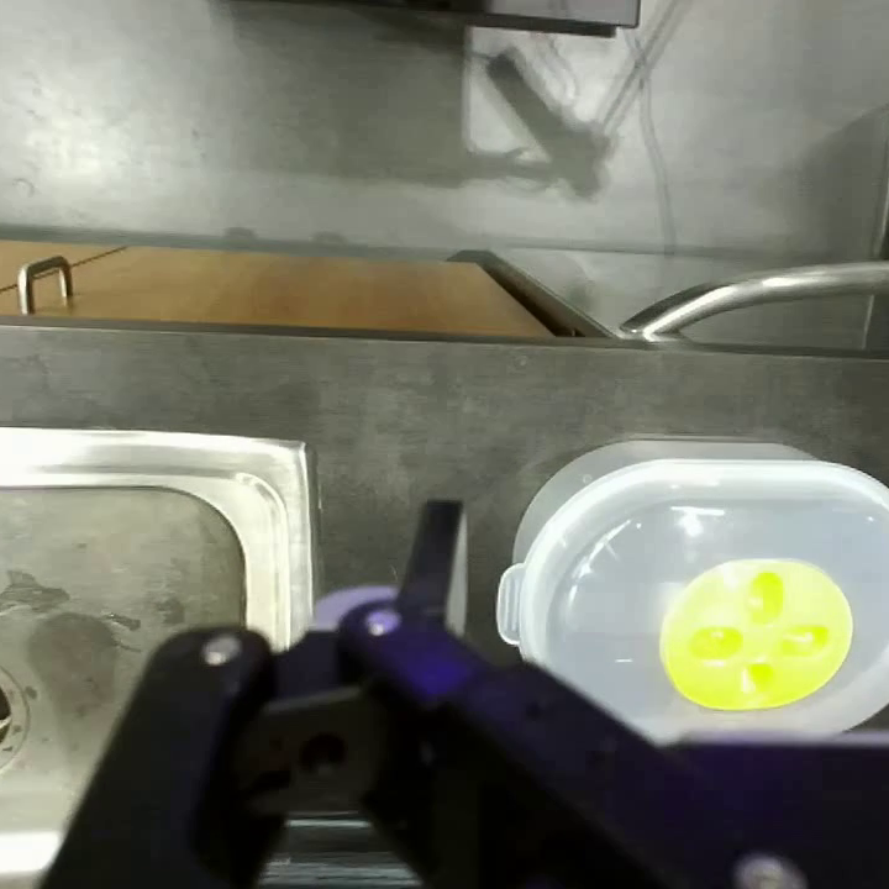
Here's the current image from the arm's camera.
Not the length, the width: how wide is the yellow disc at [757, 627], in millimetres? Return JSON. Answer: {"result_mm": 108}
Need depth of the yellow disc at [757, 627] from the camera. In millimetres, please. Return JSON. Answer: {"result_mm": 495}
